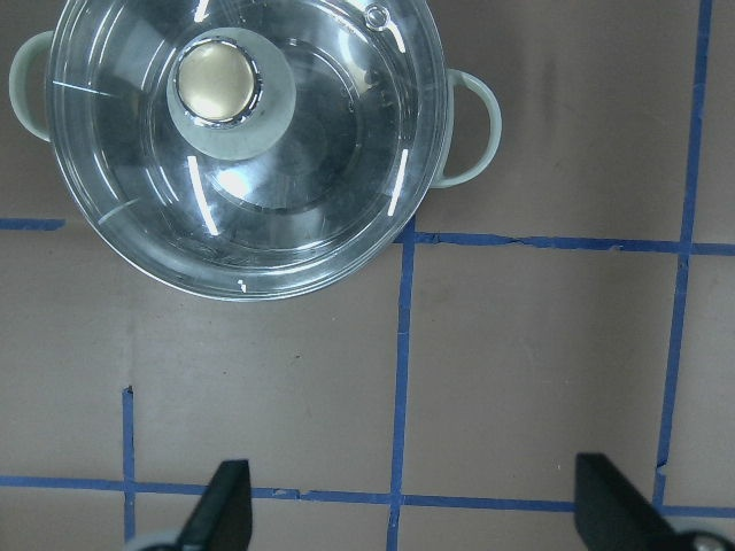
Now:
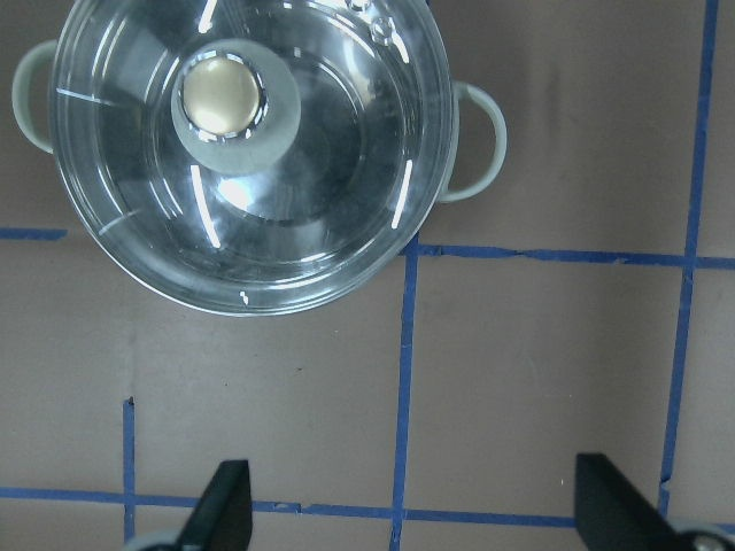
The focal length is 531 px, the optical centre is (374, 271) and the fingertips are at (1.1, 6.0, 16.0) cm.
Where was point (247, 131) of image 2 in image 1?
[242, 117]
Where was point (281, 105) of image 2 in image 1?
[276, 91]
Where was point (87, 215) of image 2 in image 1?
[85, 203]
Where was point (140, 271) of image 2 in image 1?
[139, 259]
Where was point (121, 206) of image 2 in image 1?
[118, 194]
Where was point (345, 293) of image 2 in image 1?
[341, 277]
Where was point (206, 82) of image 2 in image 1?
[201, 68]
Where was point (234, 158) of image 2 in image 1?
[230, 144]
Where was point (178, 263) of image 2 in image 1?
[175, 250]
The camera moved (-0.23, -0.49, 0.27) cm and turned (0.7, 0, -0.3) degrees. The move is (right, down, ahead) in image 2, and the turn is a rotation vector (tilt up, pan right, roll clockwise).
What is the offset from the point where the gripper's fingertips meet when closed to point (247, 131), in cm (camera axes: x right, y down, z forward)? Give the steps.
Match in image 1: (242, 117)
Lens distortion: small
Without the rotation = (242, 117) rotated by (-0.7, 0, 0.3) degrees = (243, 123)
Shift in y = 123 - 131 = -8 px, too small to triangulate
Depth: about 25.5 cm
Right of the camera = (x - centre x) * depth / focal length = (247 - 374) * 25.5 / 531 = -6.1 cm
Down from the camera = (y - centre y) * depth / focal length = (131 - 271) * 25.5 / 531 = -6.7 cm
Offset = (right, down, depth) - fingertips = (-6.1, -6.7, 25.5) - (1.1, 6.0, 16.0) = (-7.2, -12.7, 9.5) cm
Between the fingers? no
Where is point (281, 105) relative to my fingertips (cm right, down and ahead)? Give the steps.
Match in image 1: (276, 91)
Lens distortion: small
Without the rotation = (276, 91) rotated by (-0.7, 0, 0.3) degrees = (277, 98)
Shift in y = 98 - 105 = -7 px, too small to triangulate
Depth: about 26.7 cm
Right of the camera = (x - centre x) * depth / focal length = (281 - 374) * 26.7 / 531 = -4.7 cm
Down from the camera = (y - centre y) * depth / focal length = (105 - 271) * 26.7 / 531 = -8.3 cm
Offset = (right, down, depth) - fingertips = (-4.7, -8.3, 26.7) - (1.1, 6.0, 16.0) = (-5.8, -14.3, 10.7) cm
Between the fingers? no
